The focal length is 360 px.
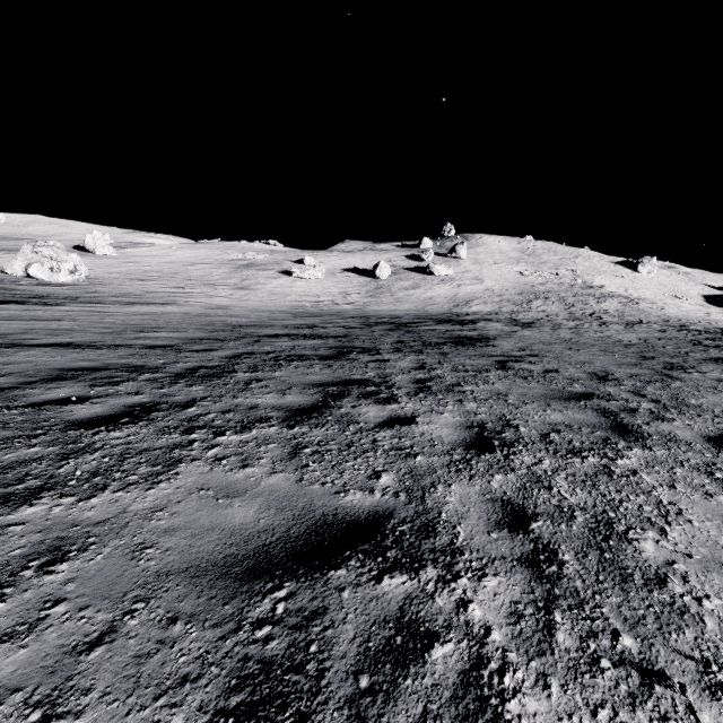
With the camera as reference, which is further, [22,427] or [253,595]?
[22,427]

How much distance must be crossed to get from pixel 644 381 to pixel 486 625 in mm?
8564

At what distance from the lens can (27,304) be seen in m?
16.6

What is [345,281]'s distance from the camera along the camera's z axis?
1604 inches

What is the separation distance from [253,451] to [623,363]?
36.5ft

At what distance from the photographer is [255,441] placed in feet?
12.0

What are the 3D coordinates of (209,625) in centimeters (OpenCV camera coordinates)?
(-70, 122, 167)

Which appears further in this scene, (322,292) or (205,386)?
(322,292)

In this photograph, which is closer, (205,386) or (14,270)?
(205,386)

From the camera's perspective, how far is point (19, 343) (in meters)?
7.84

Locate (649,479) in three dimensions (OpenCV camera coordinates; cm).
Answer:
(272, 112, 342)

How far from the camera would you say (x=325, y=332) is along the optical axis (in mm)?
13672

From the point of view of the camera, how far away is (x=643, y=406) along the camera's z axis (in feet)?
19.7

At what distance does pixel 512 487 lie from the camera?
3090 mm

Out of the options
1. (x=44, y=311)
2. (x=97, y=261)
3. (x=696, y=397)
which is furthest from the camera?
(x=97, y=261)

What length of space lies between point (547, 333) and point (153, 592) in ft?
63.9

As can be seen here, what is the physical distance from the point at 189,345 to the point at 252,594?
8.36 metres

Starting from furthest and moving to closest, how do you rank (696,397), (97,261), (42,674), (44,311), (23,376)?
(97,261), (44,311), (696,397), (23,376), (42,674)

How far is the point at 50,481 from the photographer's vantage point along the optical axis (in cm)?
271

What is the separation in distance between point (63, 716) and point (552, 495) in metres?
3.17

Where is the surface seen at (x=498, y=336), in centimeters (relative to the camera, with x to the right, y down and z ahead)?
(607, -112, 1598)

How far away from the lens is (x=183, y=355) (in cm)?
782

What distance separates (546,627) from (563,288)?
48525 mm
